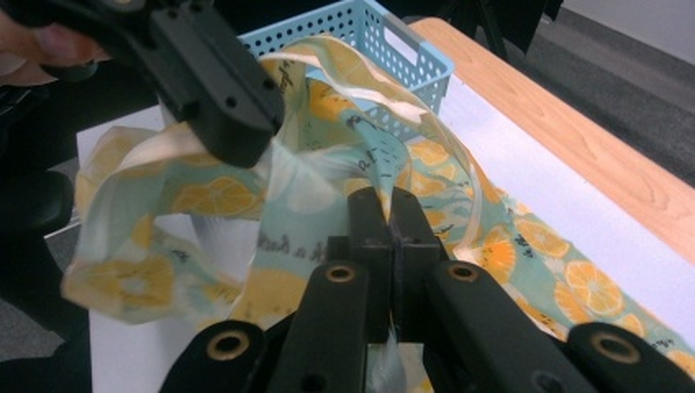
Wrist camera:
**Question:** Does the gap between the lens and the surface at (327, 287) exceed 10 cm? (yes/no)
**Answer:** no

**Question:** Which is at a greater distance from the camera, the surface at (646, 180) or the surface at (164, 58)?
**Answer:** surface at (646, 180)

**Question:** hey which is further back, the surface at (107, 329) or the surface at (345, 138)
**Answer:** surface at (107, 329)

